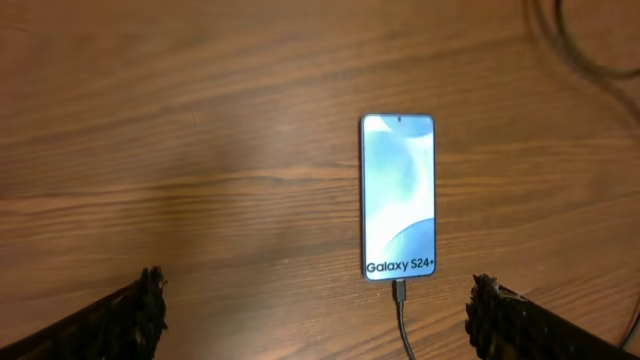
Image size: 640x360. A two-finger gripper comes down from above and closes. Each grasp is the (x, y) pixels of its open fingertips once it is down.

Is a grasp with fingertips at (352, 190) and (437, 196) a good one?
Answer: Yes

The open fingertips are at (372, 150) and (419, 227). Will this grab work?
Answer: No

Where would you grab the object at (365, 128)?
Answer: [[352, 202], [437, 198]]

